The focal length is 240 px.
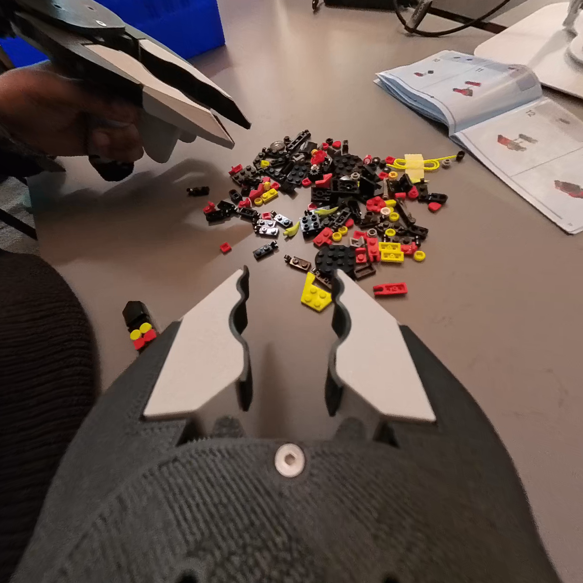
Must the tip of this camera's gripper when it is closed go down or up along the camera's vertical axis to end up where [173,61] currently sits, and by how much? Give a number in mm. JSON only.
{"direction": "up", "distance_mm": 176}

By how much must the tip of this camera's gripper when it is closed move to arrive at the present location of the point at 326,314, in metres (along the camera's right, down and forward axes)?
(0.025, 0.031, 0.026)

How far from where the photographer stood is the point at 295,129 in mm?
277

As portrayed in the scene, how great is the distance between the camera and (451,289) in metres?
0.174

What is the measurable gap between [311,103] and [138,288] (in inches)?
11.24

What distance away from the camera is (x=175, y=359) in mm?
76

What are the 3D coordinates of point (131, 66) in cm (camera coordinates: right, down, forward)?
(-11.1, -15.6, 16.9)

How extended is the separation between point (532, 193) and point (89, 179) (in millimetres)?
445

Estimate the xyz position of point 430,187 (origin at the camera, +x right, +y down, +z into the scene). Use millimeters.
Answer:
(123, -92, 216)

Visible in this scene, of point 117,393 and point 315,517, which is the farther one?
point 117,393

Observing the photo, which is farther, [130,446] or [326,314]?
[326,314]

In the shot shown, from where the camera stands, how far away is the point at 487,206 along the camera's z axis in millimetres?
200

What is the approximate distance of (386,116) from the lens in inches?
10.43

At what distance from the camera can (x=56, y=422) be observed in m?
0.152

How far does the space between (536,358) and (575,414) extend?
0.103 feet

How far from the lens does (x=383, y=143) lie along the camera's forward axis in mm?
248

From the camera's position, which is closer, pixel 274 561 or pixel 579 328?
pixel 274 561

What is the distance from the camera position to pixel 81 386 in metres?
0.167

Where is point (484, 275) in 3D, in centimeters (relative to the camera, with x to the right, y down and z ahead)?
(13.9, -1.1, 17.5)

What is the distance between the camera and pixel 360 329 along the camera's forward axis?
89 mm

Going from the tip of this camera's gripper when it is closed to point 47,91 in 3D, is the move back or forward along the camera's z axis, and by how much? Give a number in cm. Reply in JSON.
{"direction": "forward", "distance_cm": 3.1}

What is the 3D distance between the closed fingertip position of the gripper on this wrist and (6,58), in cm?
72.2

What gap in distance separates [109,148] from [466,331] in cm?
32.7

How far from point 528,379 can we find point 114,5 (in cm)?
58.1

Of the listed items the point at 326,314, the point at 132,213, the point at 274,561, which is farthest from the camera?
the point at 132,213

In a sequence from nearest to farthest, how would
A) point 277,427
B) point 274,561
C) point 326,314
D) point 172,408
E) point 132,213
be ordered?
point 274,561, point 172,408, point 277,427, point 326,314, point 132,213
